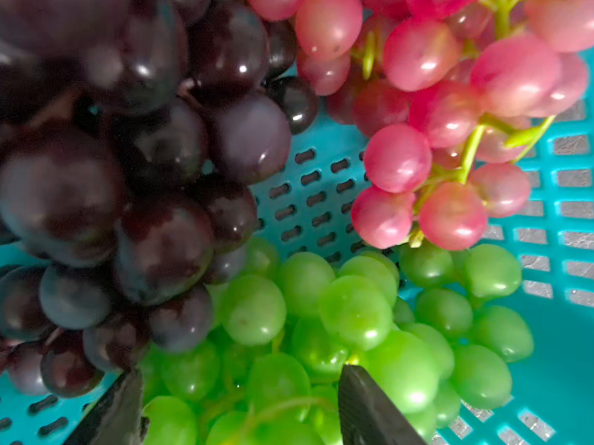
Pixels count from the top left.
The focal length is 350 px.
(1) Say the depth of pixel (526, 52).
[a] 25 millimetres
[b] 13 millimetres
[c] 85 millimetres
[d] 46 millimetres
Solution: [c] 85 millimetres
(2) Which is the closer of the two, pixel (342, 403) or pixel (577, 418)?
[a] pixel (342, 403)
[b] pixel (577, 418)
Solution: [a] pixel (342, 403)
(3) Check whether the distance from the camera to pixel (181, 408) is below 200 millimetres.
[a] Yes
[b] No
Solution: [a] Yes
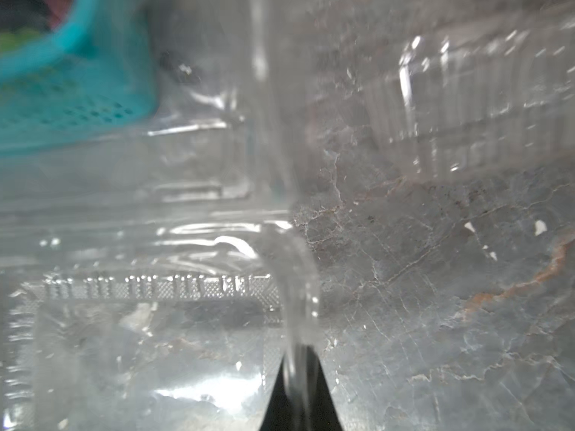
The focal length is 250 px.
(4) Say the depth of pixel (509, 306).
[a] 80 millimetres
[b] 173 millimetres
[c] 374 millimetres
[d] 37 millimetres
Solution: [b] 173 millimetres
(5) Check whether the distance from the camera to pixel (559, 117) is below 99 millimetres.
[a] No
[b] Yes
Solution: [a] No
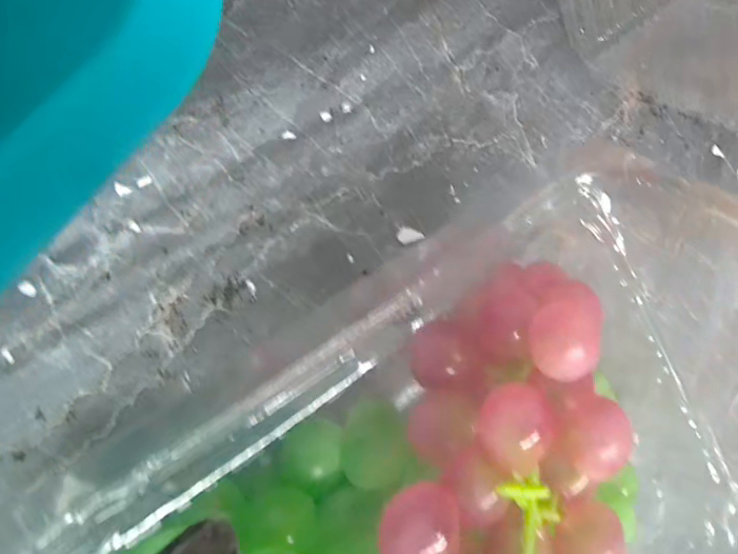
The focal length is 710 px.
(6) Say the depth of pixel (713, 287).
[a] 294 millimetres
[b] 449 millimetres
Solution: [a] 294 millimetres
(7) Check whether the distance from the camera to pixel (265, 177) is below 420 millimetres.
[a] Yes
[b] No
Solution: [a] Yes
